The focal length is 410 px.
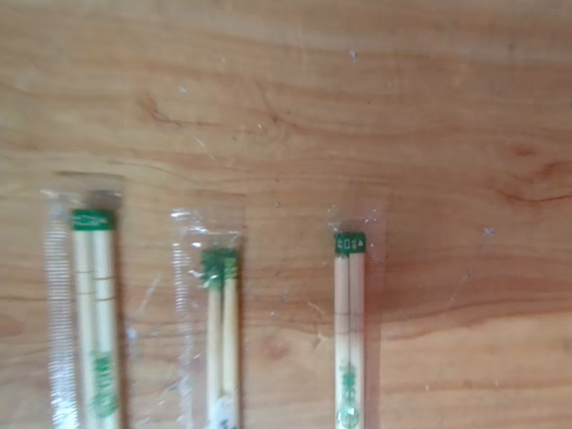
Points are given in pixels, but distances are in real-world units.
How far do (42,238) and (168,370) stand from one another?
0.182ft

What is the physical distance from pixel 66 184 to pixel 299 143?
0.244 feet

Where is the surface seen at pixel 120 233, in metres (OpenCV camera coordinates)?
(-0.052, 0.007, 0.142)

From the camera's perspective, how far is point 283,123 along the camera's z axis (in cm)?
13.8

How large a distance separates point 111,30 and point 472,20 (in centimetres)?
11.6

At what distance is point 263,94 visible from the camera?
0.139m

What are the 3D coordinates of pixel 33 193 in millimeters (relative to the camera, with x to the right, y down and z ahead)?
(-78, -5, 143)

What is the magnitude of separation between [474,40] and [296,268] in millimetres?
94

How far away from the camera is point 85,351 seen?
140 millimetres

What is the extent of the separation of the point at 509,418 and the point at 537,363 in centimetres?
2.2

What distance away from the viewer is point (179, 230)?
0.138 metres

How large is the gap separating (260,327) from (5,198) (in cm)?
8.8

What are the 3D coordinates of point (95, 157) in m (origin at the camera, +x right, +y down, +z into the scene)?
(-0.059, -0.016, 0.142)

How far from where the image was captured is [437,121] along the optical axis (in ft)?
0.444

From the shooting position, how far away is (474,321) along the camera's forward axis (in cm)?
13.5

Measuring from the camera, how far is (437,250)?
13.6 cm

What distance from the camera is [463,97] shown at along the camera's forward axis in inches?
5.31

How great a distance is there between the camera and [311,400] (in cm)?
13.8
